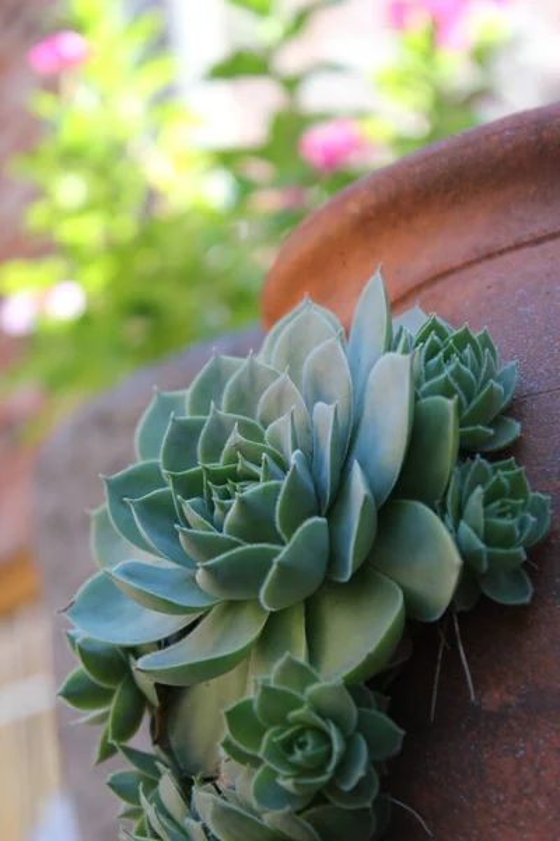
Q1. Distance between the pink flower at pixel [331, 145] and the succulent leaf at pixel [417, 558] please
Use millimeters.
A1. 591 millimeters

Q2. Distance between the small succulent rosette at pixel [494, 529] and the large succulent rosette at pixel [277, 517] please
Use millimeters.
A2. 60 millimeters

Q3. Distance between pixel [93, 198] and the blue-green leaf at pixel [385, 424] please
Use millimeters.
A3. 735 millimeters

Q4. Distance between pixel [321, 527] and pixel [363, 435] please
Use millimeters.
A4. 34 millimeters

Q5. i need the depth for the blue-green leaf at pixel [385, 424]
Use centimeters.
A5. 44.4 centimeters

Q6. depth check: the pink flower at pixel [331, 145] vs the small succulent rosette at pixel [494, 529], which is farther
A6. The pink flower

